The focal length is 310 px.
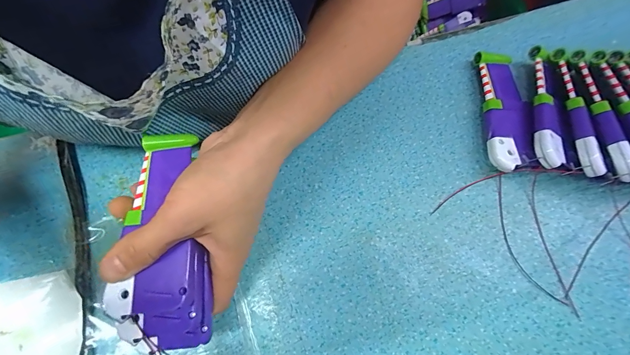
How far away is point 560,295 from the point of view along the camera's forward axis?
0.238 meters

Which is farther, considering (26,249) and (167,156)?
(26,249)

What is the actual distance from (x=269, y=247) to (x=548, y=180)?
252 mm

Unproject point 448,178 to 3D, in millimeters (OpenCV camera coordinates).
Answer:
(118, 1, 271)

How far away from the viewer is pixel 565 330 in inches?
9.10

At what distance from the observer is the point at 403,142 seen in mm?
284

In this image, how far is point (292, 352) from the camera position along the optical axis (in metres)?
0.231

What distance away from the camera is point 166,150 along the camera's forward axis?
0.217 meters

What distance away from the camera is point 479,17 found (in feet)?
2.087

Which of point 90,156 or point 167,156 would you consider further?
point 90,156

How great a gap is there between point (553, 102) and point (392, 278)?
0.203 m

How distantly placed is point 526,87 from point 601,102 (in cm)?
5.6

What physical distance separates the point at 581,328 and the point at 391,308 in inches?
5.62

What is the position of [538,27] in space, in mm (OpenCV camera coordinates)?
(237, -159, 324)

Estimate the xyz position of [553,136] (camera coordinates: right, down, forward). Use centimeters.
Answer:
(19.4, -3.3, 24.8)

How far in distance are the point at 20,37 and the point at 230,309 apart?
213mm

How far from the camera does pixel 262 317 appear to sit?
0.240 m

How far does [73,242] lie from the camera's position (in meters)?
0.261

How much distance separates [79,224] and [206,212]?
6.62 inches

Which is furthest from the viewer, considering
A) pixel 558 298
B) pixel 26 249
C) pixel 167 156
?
pixel 26 249

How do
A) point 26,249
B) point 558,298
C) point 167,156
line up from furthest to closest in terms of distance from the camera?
point 26,249 > point 558,298 > point 167,156

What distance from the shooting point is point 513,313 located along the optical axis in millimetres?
235

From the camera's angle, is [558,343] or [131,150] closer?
[558,343]
